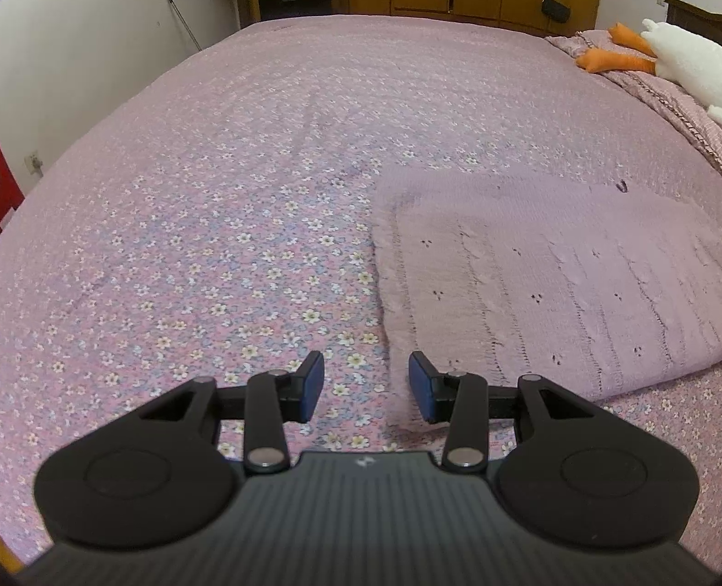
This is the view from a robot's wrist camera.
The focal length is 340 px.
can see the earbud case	N
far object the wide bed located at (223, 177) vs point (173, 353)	the wide bed located at (223, 177)
